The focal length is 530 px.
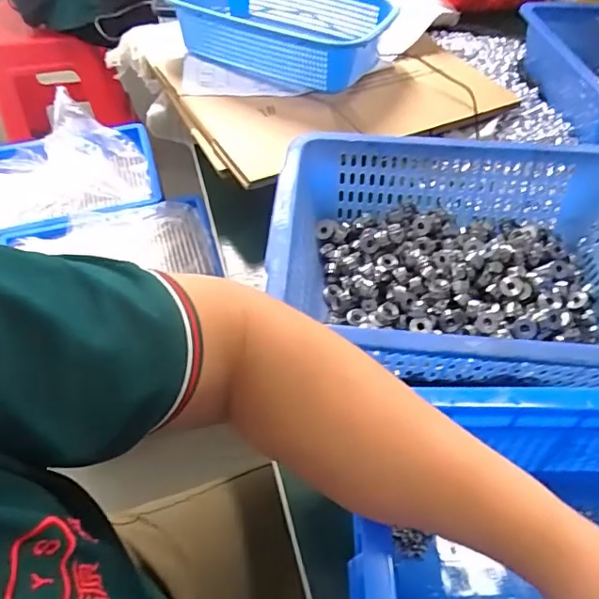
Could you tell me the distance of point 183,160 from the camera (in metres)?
1.552

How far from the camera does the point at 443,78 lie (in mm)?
723

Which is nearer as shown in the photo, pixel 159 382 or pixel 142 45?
pixel 159 382

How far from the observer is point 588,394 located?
0.360 meters

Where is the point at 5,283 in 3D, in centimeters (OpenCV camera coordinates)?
(-12.0, -0.7, 22.1)

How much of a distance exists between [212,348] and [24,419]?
9.9 centimetres

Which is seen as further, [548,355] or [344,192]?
[344,192]

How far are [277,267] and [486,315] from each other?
198 millimetres

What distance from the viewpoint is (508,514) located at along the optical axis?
0.264m

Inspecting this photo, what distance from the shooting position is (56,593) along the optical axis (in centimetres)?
21.5

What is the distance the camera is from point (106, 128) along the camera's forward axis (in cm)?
126.7

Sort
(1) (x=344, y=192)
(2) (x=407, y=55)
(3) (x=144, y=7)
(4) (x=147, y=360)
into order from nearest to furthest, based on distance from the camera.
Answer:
(4) (x=147, y=360) < (1) (x=344, y=192) < (2) (x=407, y=55) < (3) (x=144, y=7)

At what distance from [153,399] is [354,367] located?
10.8 cm

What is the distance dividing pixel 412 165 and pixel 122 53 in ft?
1.841

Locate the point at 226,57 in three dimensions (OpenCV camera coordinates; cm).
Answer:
(-9.8, -32.4, 70.4)

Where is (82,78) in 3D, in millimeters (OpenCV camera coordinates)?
(-720, -736, 1765)

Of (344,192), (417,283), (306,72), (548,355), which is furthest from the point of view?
(306,72)

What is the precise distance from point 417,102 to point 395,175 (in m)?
0.187

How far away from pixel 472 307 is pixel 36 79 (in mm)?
1854

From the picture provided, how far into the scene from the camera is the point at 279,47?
0.655 metres

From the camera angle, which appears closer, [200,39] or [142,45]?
[200,39]

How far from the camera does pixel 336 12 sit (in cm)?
76.0

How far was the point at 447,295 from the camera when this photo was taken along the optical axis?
495mm
